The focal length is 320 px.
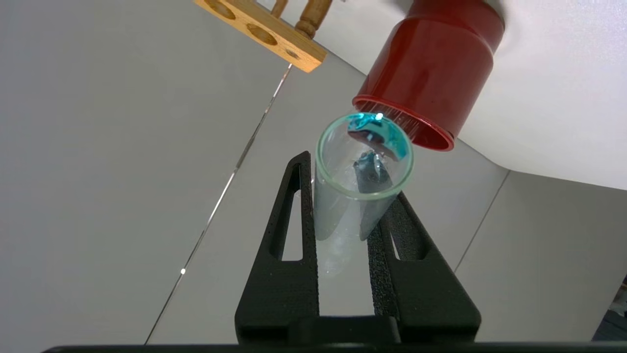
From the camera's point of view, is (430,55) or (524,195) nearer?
(430,55)

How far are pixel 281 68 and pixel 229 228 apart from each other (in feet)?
0.750

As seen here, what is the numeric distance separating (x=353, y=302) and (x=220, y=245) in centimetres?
23.4

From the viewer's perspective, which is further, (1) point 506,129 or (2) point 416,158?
(2) point 416,158

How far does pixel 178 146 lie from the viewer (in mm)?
403

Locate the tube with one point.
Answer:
[343,206]

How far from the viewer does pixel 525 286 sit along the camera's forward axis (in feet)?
1.999

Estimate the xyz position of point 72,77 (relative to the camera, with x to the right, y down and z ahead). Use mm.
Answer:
(-275, -111, 361)

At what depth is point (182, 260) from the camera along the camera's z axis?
0.430 meters

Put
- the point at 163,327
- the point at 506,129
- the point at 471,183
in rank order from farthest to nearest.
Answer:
the point at 471,183, the point at 163,327, the point at 506,129

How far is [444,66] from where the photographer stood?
202mm

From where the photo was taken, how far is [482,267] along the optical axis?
0.575 metres

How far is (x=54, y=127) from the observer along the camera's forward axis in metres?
0.366

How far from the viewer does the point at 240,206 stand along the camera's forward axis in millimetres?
437

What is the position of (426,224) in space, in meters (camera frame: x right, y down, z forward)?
(0.195, 0.084, 0.528)

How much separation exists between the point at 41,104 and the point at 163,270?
24.6cm

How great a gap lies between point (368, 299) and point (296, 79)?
0.364 meters

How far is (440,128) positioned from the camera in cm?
20.4
